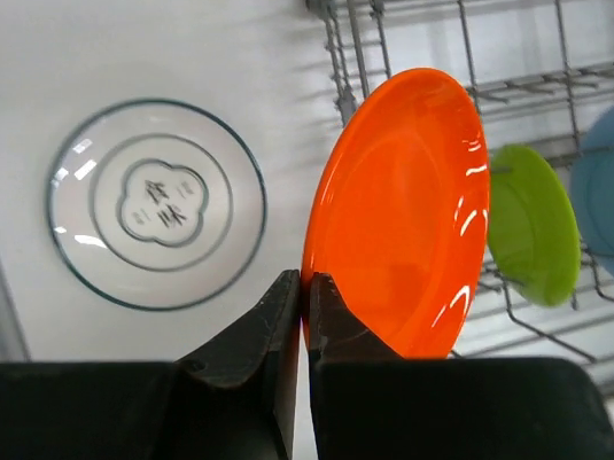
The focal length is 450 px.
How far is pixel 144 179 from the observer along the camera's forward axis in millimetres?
442

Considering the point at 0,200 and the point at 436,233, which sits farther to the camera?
the point at 0,200

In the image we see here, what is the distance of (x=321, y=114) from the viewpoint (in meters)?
0.47

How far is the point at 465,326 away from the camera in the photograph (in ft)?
1.67

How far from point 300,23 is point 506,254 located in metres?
0.30

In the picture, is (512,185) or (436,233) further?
(512,185)

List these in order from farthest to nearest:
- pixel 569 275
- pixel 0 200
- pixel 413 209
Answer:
pixel 0 200 → pixel 569 275 → pixel 413 209

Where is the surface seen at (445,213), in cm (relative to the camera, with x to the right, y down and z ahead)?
(7.0, -0.8, 22.4)

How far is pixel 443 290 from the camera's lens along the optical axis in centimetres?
22.9

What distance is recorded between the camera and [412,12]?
18.48 inches

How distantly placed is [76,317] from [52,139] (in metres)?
0.17

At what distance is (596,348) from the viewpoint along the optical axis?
536 millimetres

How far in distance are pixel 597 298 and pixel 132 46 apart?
1.940 feet

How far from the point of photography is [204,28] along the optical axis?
44.5 centimetres

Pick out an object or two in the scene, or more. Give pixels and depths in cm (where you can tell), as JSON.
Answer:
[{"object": "patterned plate", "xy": [156, 204], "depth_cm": 44.4}, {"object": "orange plate", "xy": [405, 209], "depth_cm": 20.5}, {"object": "rack", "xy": [348, 31]}]

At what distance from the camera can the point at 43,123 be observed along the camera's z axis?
433 mm

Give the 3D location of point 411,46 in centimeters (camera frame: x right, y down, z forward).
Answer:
(11.1, -19.5, 47.2)

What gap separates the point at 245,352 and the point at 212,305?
40.1 cm
